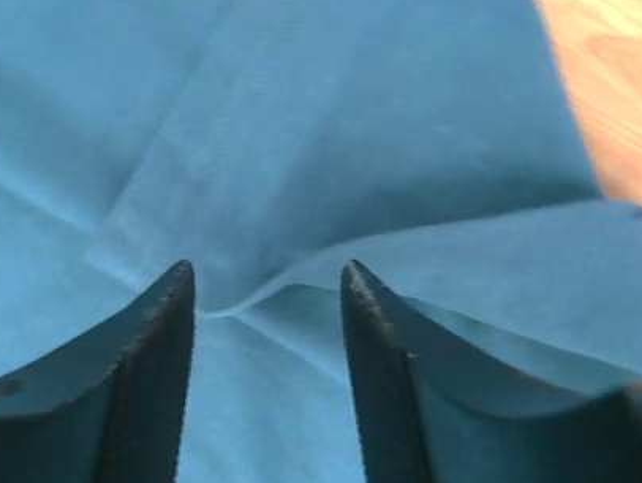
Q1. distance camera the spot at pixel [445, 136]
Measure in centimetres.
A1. Its depth is about 20.9 cm.

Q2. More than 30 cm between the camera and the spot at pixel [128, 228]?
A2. nope

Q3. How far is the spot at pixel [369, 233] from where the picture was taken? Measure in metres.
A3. 0.209 m, roughly.

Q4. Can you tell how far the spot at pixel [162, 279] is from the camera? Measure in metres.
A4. Around 0.129 m.

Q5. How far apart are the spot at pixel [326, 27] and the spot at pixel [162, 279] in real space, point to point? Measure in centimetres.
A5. About 11.0 cm apart.

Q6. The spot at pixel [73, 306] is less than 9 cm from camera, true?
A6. nope

